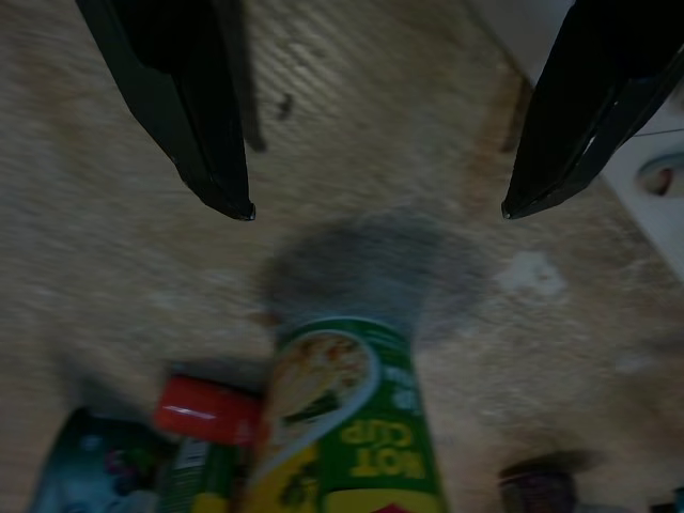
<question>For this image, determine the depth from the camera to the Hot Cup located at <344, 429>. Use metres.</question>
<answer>approximately 0.153 m</answer>
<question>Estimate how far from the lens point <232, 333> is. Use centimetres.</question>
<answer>approximately 20.2 cm</answer>
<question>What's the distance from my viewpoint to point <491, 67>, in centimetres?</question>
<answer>approximately 11.1 cm</answer>
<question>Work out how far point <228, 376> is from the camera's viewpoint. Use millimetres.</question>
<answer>approximately 234 mm</answer>
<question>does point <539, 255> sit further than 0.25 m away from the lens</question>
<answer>no</answer>
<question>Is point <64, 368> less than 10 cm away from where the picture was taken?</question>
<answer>no</answer>
